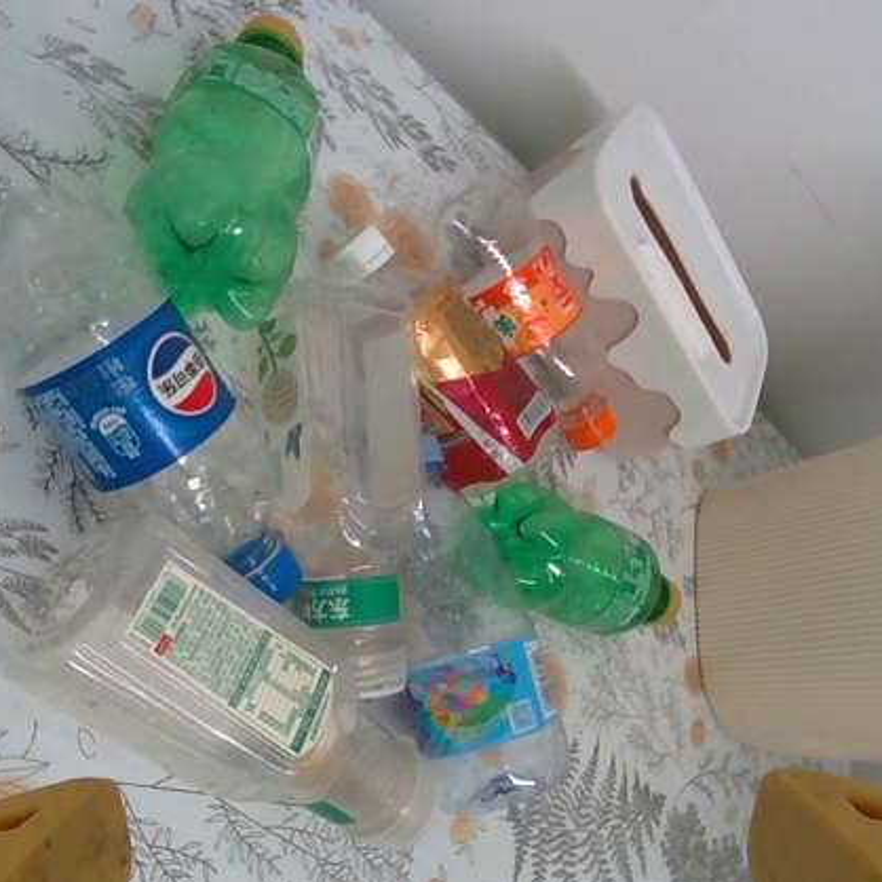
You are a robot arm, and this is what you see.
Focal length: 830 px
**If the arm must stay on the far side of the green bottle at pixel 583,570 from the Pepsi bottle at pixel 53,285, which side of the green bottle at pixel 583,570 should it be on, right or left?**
Right

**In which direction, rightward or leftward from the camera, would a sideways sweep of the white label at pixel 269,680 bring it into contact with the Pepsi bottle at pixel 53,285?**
Leftward

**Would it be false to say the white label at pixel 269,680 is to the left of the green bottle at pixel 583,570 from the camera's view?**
No

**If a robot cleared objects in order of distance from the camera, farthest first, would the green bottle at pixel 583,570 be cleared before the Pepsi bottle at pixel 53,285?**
Yes

